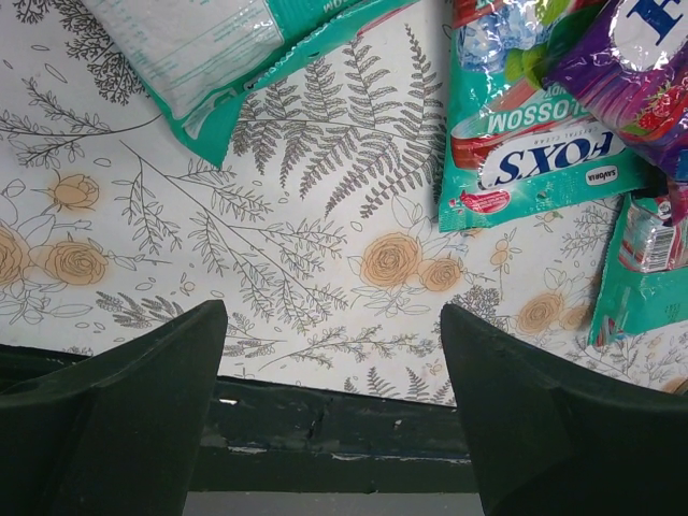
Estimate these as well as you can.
If the top magenta bag at <625, 70> must end up exactly halfway across the photo, which way does it travel, left or right? Return JSON.
=> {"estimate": "left"}
Would the part of the top magenta bag at <625, 70> be in the half of this photo touching the neighbouring image if the neighbour went on the right? Return JSON.
=> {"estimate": "yes"}
A puck slides from the teal bag at <199, 65> horizontally toward the right border of the image. Will it go over the image's central vertical line? Return JSON.
=> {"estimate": "yes"}
